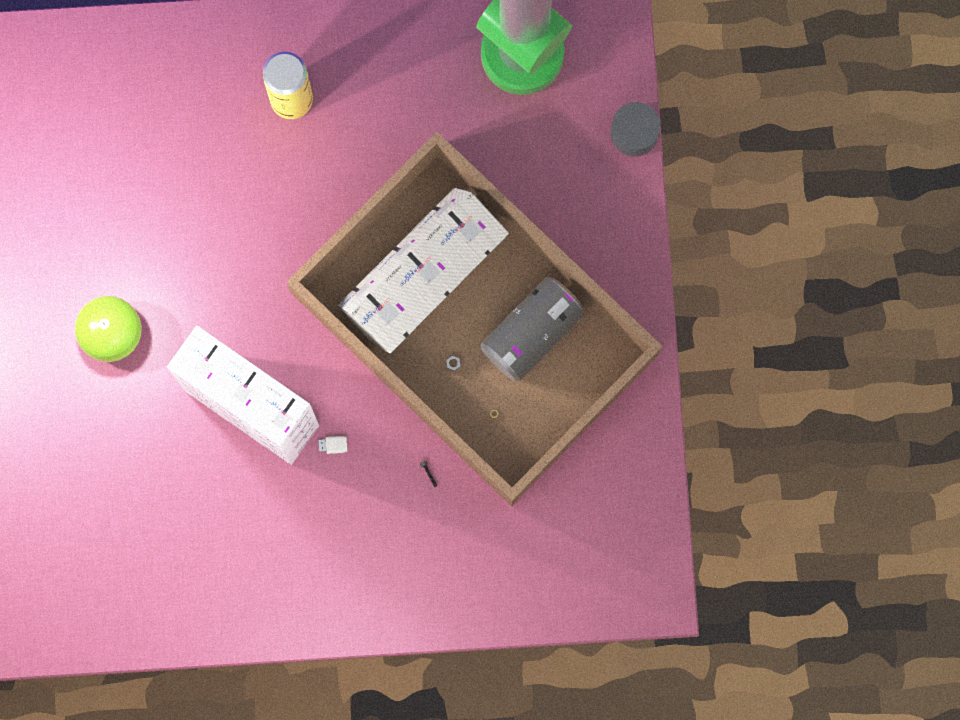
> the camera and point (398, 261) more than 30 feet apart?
no
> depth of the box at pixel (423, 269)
10.9 feet
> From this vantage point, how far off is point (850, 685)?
13.1 feet
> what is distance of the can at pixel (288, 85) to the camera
10.8 feet
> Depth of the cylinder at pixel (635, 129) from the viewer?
11.1 feet
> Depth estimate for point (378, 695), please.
13.0 feet
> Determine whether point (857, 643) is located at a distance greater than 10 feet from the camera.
yes
